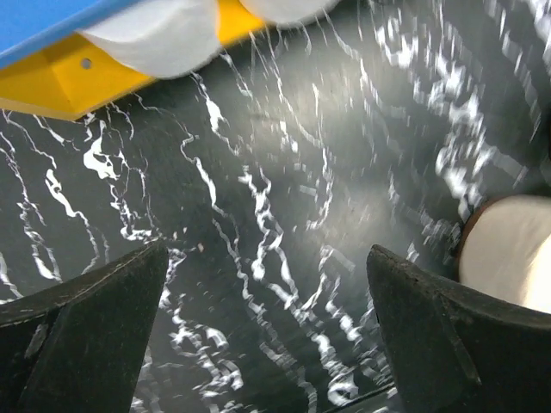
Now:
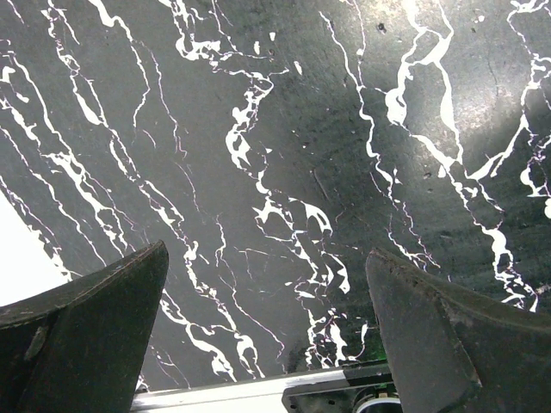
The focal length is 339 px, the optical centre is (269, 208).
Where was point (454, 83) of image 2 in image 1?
[287, 257]
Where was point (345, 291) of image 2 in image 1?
[238, 387]
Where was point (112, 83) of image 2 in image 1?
[68, 251]
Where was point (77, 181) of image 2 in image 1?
hidden
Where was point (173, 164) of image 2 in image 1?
hidden
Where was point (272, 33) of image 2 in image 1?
[184, 228]
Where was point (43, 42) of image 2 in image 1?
[13, 223]
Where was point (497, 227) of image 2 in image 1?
[321, 334]
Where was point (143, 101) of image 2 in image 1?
[92, 264]
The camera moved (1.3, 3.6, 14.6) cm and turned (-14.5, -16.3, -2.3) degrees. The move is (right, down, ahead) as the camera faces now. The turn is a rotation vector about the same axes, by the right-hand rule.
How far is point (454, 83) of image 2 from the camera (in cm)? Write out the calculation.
Same point in image 1: (287, 257)
Lens distortion: small
Without the rotation = (287, 257) rotated by (14.5, 16.3, 2.3) degrees = (388, 173)
Disparity in y = 173 - 83 = 90 px
Pixels from centre = 173 - 208 = -35 px
Depth = (focal length * move down - pixels from centre * move ahead) / disparity = (339 * 3.6 - (-35) * 14.6) / 90 = (1220.4 - (-511)) / 90 = 1731.4 / 90 = 19.2 cm
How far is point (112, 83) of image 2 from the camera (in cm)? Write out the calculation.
Same point in image 1: (68, 251)
Lens distortion: small
Without the rotation = (68, 251) rotated by (14.5, 16.3, 2.3) degrees = (182, 159)
Disparity in y = 159 - 83 = 76 px
Pixels from centre = 159 - 208 = -49 px
Depth = (focal length * move down - pixels from centre * move ahead) / disparity = (339 * 3.6 - (-49) * 14.6) / 76 = (1220.4 - (-715.4)) / 76 = 1935.8 / 76 = 25.5 cm
